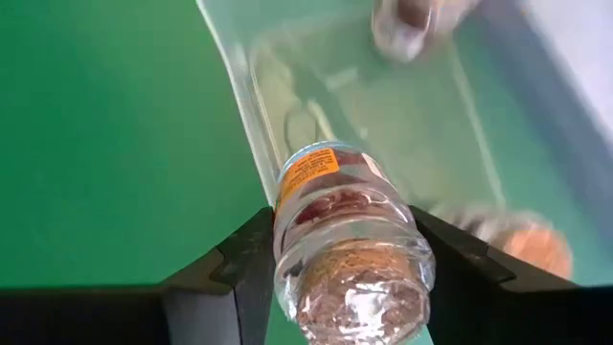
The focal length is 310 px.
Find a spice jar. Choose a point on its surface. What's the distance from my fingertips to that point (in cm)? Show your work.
Where the fingertips would meet: at (336, 227), depth ≈ 10.9 cm
Spice jar: at (354, 274), depth ≈ 6.8 cm
Ahead = object depth - fingertip depth = 6.8 - 10.9 = -4.1 cm
Right of the fingertips ≈ 0.0 cm
Down from the fingertips ≈ 0.3 cm
Straight-line distance = sqrt(ahead^2 + right^2 + down^2) = sqrt((-4.1)^2 + 0.0^2 + 0.3^2) = 4.1 cm
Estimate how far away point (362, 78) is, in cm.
17.5
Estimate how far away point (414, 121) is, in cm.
17.5
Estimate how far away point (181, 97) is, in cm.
17.0
